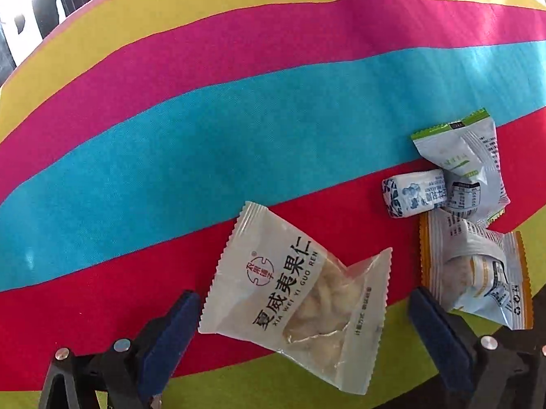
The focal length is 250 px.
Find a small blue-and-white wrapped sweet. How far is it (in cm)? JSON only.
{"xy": [413, 194], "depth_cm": 10.5}
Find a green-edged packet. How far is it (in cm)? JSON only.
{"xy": [464, 165], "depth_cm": 9.7}
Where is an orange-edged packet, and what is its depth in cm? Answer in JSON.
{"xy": [477, 273], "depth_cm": 8.4}
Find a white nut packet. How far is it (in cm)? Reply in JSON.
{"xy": [294, 300], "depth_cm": 9.4}
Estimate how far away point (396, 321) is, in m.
0.10
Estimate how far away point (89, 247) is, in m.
0.09
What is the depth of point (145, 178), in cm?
9.5
